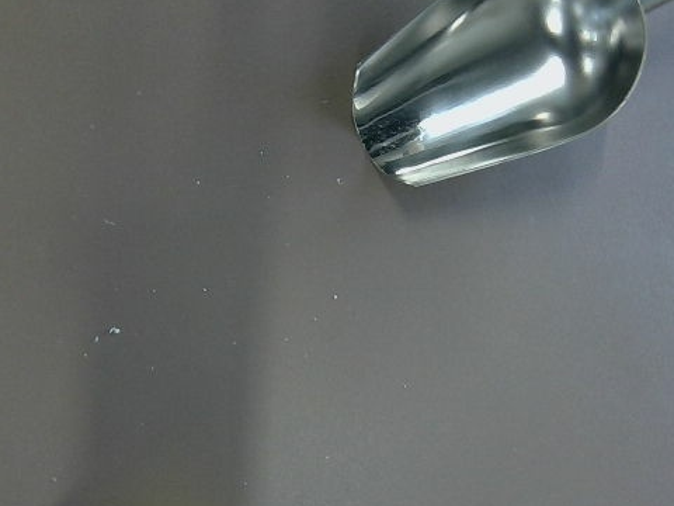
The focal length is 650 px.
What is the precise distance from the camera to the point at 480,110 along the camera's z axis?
0.326m

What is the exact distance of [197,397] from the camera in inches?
13.91

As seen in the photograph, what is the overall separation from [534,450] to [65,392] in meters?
0.254

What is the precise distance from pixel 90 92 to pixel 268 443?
0.690 feet

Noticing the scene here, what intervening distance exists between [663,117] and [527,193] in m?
0.086

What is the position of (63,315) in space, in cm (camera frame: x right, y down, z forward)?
(-14.5, 3.3, 35.4)

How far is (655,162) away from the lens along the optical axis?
0.346 m

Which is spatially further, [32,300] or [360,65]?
[32,300]

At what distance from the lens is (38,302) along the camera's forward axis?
1.162ft

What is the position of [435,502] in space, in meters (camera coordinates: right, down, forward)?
(0.054, 0.136, 0.351)

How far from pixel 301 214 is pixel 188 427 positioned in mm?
130

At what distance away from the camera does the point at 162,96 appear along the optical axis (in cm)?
35.2

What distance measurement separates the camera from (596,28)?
31.6cm

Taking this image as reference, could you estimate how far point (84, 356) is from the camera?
35.4 centimetres

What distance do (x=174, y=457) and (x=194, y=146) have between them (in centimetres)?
16.7

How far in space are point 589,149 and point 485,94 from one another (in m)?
0.070

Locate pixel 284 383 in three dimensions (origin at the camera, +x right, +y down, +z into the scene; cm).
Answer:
(-2.8, 7.0, 35.2)

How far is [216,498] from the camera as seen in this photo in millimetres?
354

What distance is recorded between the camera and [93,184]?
353 millimetres
